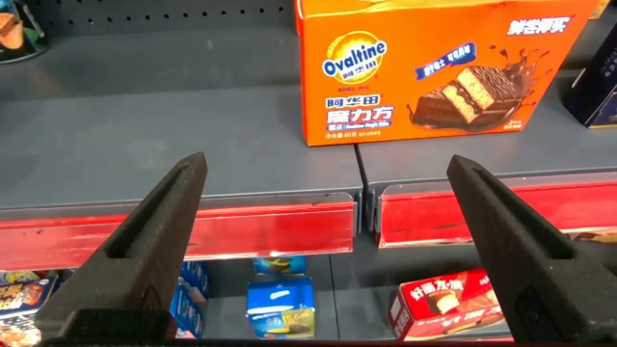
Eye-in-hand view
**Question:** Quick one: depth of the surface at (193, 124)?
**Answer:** 280 millimeters from the camera.

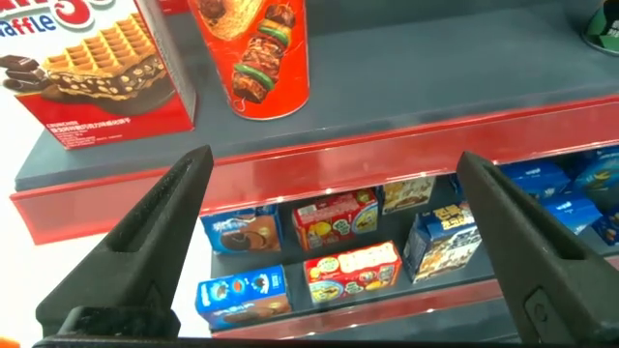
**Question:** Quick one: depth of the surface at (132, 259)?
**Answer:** 77 millimeters from the camera.

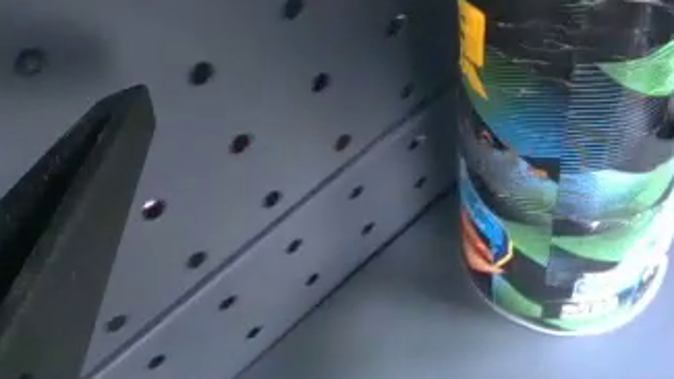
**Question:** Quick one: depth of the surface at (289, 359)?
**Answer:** 228 millimeters from the camera.

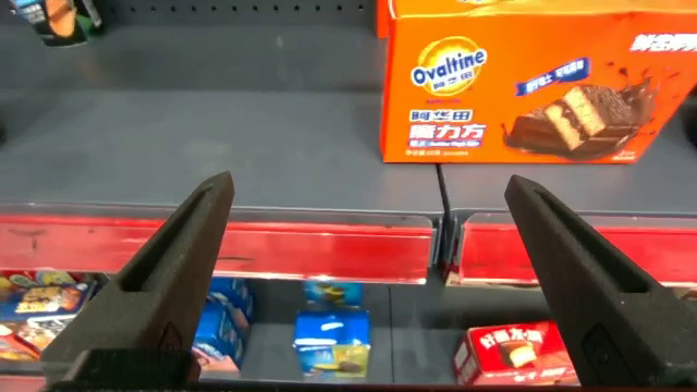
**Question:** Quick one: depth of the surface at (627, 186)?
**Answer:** 232 millimeters from the camera.

